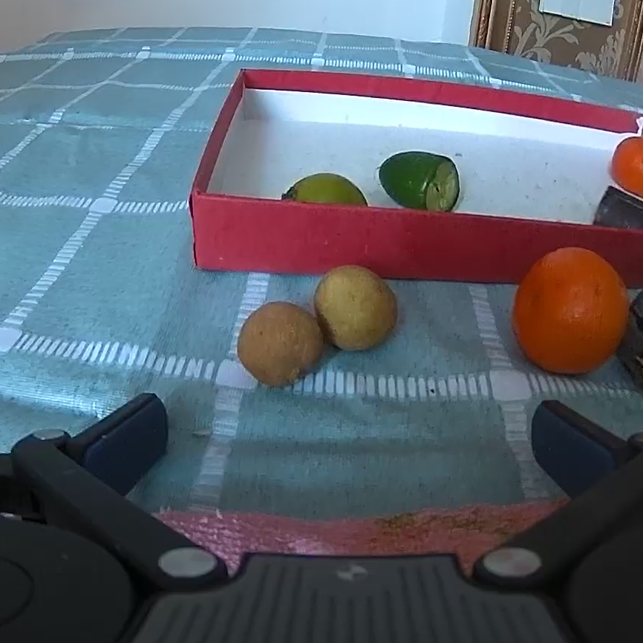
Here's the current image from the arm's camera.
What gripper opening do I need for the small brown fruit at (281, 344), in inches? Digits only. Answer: 1.0
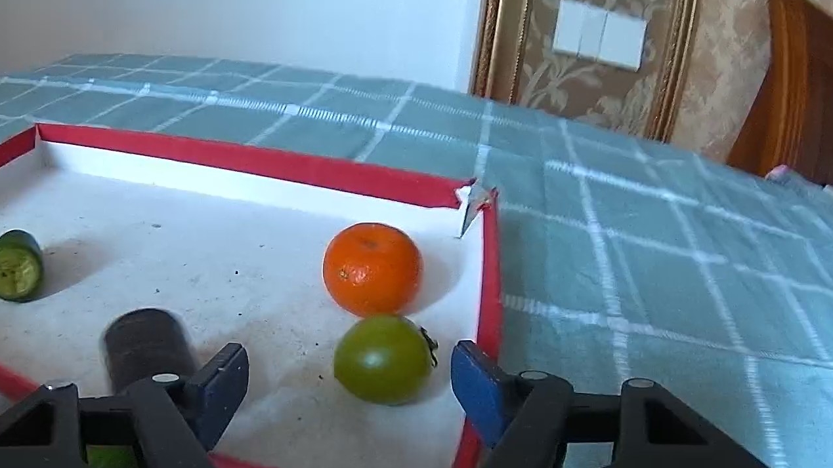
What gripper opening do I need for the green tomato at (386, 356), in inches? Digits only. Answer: 1.3
